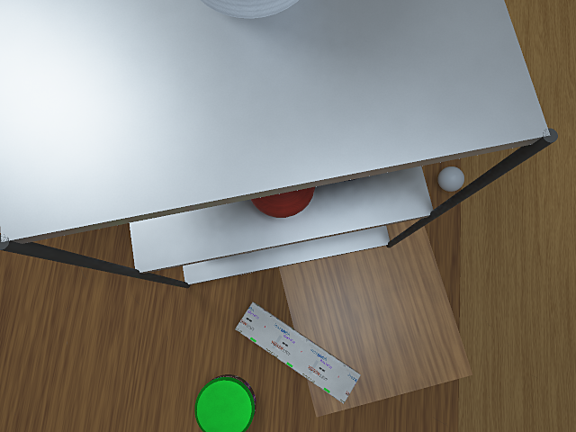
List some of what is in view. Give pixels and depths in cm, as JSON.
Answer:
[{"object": "ball", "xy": [451, 179], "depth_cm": 69.0}, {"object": "box", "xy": [298, 352], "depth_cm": 64.0}, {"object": "can", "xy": [225, 405], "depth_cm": 62.9}]

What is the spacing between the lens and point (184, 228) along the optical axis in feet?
1.573

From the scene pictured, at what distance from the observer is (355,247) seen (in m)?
0.695

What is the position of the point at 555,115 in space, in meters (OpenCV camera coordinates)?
(0.845, -0.317, 1.412)

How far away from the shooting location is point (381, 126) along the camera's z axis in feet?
0.871

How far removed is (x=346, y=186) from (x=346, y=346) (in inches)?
11.78

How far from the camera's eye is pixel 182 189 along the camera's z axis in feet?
0.850

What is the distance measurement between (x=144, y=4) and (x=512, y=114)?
0.238 m

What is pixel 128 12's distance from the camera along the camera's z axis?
0.930 ft

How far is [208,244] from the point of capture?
0.475 meters

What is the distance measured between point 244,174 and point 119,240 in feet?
1.707

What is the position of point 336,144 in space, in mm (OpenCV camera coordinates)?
(28, -42, 263)

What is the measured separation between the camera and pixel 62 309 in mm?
694

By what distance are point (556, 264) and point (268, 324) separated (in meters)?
1.056

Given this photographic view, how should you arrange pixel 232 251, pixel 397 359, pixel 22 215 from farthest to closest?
pixel 397 359 → pixel 232 251 → pixel 22 215

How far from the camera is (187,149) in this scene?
0.866 feet

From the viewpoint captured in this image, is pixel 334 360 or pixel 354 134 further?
pixel 334 360

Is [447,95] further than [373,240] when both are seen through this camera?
No
